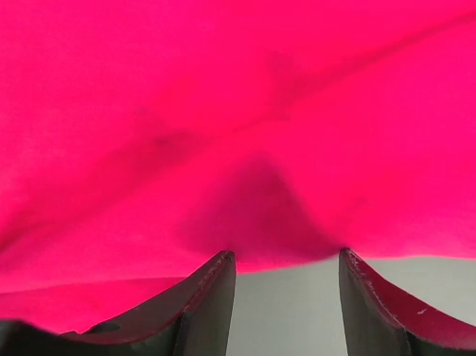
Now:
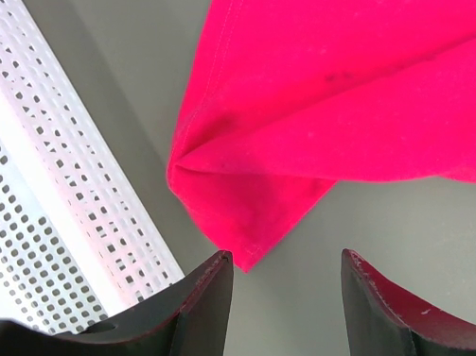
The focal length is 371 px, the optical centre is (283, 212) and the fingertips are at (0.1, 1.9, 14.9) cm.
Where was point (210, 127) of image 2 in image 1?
[9, 224]
